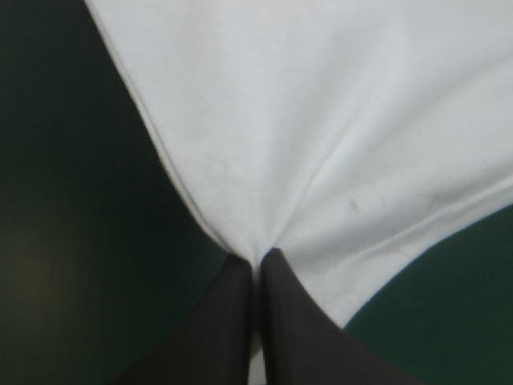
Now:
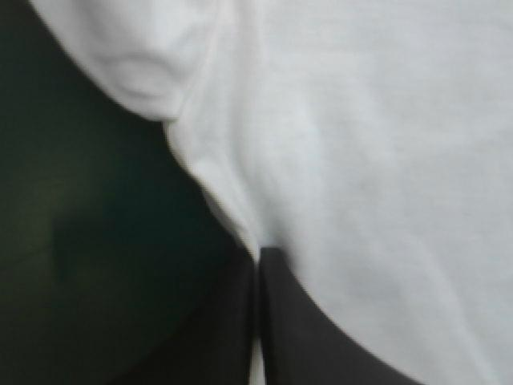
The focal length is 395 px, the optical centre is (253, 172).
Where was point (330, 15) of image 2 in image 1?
out of view
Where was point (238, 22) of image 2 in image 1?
out of view
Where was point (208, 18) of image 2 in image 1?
out of view
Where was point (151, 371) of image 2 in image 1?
on the gripper
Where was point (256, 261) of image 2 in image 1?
on the gripper
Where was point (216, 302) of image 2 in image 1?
on the gripper
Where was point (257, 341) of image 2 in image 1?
on the gripper
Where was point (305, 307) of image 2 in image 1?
on the gripper
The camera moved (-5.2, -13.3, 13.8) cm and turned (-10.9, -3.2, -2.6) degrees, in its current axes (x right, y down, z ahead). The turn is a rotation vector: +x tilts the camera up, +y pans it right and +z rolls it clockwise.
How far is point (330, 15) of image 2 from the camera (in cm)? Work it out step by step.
Same point in image 1: out of view, so can't triangulate
Depth ≈ 11.5 cm
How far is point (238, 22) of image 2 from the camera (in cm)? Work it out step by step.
Same point in image 1: out of view, so can't triangulate
Depth ≈ 11.2 cm
